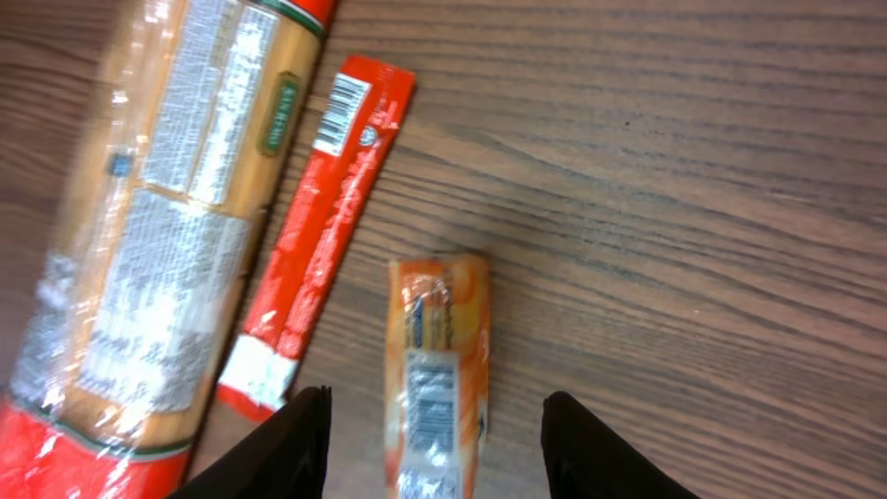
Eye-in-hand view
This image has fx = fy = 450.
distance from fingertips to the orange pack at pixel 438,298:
0.04 m.
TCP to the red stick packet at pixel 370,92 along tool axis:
0.12 m.
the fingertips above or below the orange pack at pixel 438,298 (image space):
Below.
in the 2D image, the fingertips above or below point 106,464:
Above.
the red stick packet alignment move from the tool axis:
Left 0.03 m, then up 0.05 m.
